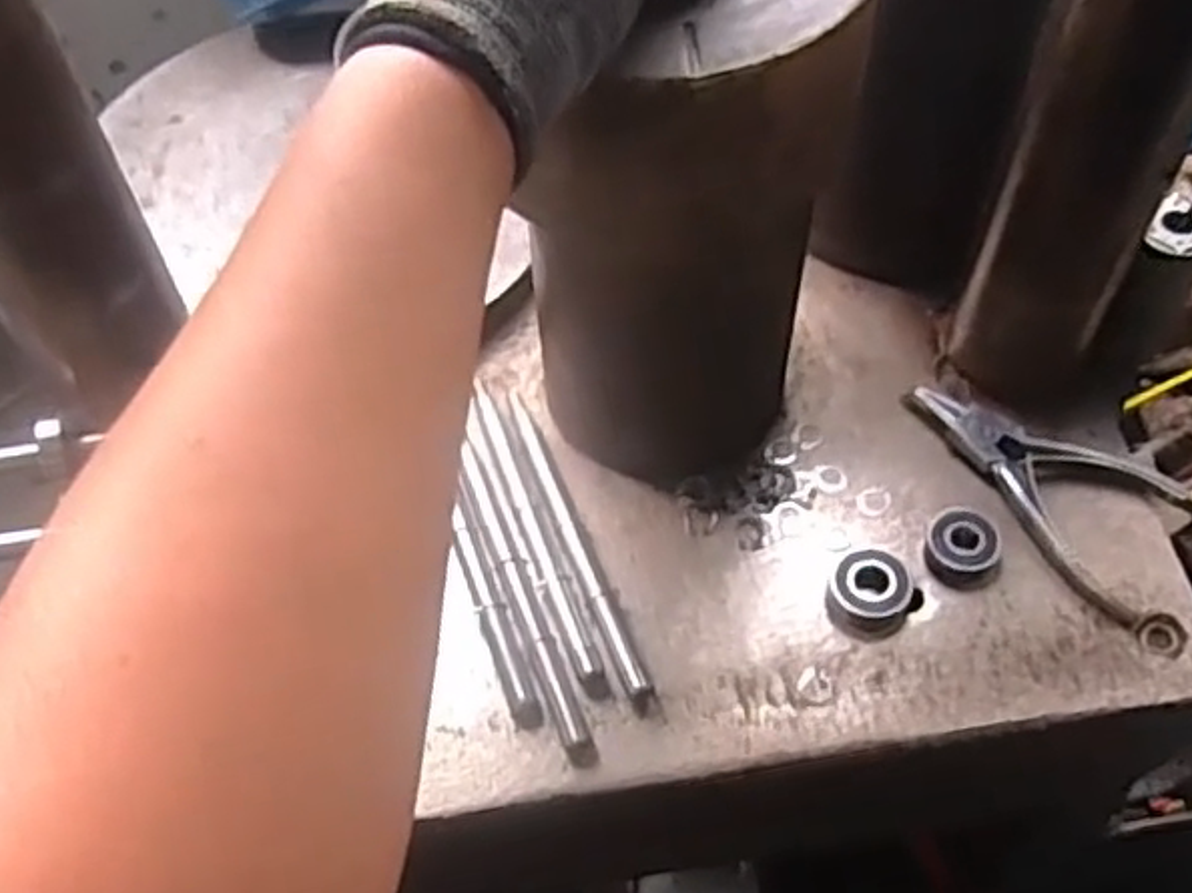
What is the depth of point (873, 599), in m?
0.49
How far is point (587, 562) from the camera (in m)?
0.51
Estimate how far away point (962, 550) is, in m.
0.51
